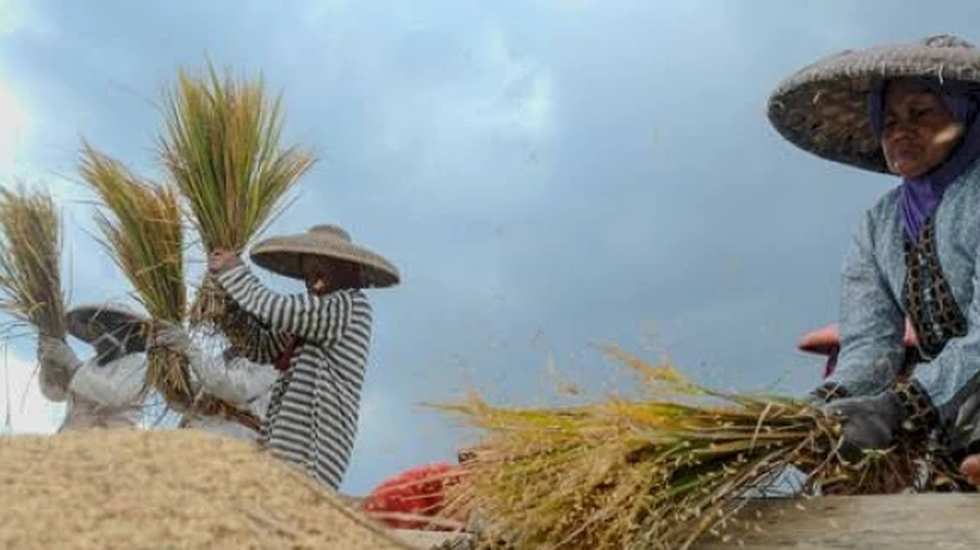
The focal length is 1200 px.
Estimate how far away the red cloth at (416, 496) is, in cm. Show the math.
Opposite edges: (362, 502), (446, 502)
Actual span ≈ 19.1 cm
Span in pixels = 446 − 362 = 84 px
Depth = focal length × actual span ÷ span in pixels = 1200 × 19.1 ÷ 84 = 272.9 cm
